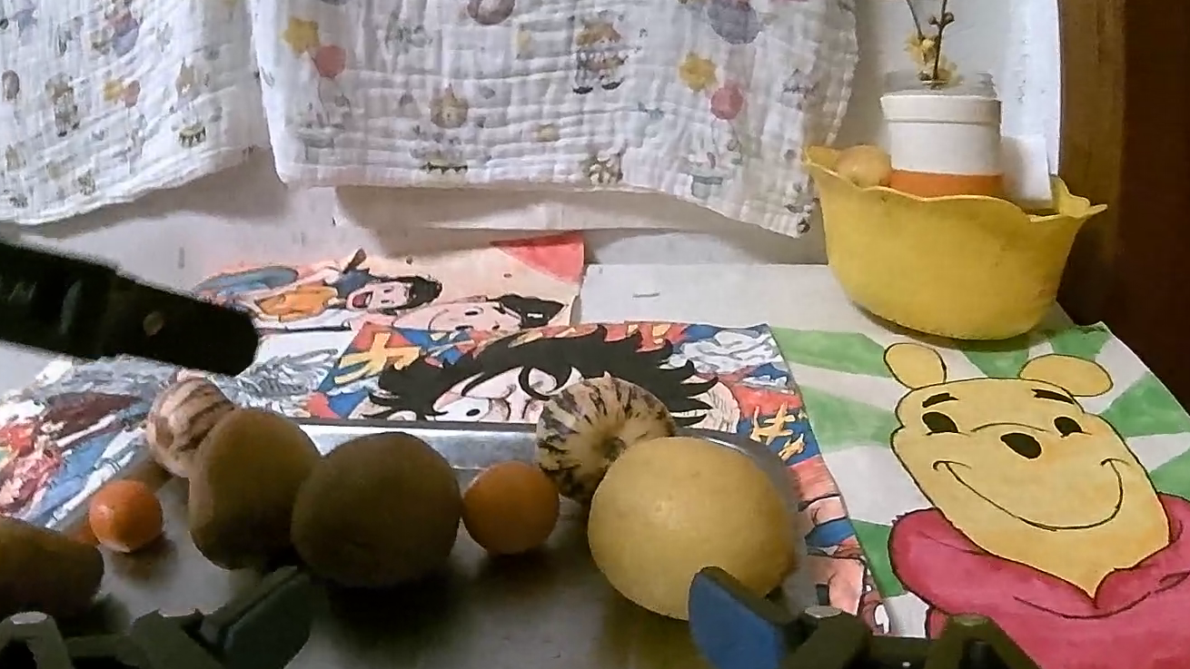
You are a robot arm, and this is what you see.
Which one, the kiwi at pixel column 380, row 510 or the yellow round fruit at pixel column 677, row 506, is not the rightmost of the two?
The kiwi.
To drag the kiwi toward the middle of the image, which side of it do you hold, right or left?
Right.
